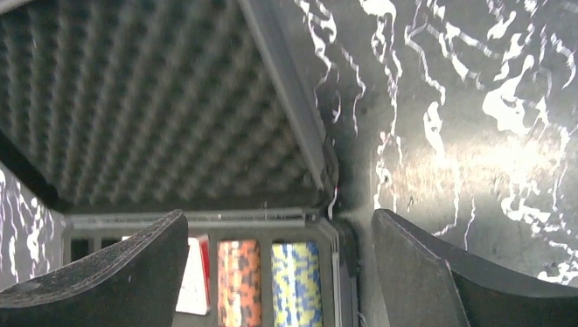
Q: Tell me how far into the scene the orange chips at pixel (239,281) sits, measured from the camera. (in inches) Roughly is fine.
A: 12 inches
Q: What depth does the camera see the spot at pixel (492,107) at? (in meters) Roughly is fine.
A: 0.29 meters
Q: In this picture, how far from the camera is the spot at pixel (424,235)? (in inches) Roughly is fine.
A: 4 inches
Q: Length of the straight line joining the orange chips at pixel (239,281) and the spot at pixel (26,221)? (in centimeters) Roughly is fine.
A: 42 centimeters
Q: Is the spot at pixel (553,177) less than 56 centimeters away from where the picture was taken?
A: yes
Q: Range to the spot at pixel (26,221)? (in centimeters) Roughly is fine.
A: 55 centimeters
